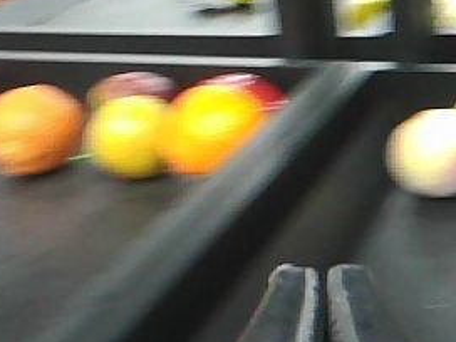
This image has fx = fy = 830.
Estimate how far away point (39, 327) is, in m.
0.611
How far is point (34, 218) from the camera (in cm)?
78.1
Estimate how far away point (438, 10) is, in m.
0.893
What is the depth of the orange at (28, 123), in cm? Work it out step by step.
True span ≈ 9.0 cm
Edges: (28, 86), (28, 173)
Apparent span = 173 - 86 = 87 px
Distance from the camera = focal length · true span / apparent span = 830 · 9.0 / 87 = 85.9 cm
